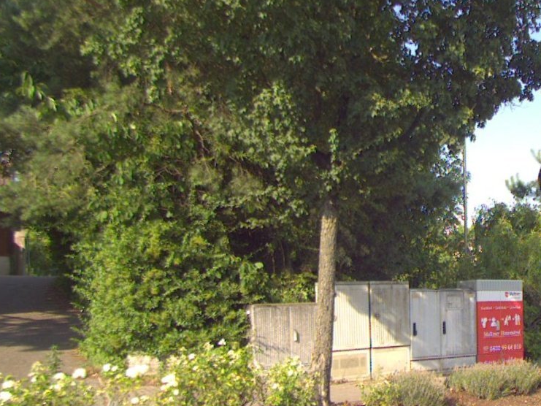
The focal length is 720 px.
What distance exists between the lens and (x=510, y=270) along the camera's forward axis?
1476 cm

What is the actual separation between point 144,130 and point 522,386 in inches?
234

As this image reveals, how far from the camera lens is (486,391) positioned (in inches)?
326

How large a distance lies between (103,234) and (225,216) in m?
1.70

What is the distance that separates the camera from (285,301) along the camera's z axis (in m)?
10.3

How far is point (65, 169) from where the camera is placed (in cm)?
976

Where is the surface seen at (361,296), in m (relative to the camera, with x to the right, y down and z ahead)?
(1.35, 1.33, 10.72)

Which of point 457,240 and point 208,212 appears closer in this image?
point 208,212

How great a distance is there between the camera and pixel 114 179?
31.6 feet

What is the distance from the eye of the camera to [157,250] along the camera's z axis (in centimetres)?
973

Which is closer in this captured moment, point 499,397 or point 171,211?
point 499,397

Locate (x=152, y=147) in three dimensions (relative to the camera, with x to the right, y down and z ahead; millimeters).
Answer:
(-1457, -671, 9905)

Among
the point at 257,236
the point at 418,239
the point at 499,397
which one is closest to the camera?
the point at 499,397

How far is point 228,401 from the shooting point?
701cm

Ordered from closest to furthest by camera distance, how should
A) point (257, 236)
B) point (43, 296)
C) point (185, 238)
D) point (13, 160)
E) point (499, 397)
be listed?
point (499, 397) < point (185, 238) < point (13, 160) < point (257, 236) < point (43, 296)

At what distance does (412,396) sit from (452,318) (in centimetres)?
430

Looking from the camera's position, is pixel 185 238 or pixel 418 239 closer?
pixel 185 238

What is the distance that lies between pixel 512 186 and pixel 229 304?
8.74m

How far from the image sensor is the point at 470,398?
8.21 metres

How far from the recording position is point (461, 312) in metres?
11.6

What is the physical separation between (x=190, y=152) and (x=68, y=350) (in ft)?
14.4

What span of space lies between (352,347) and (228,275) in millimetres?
2066

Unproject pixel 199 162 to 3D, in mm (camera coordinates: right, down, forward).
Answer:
(-1012, -563, 11410)
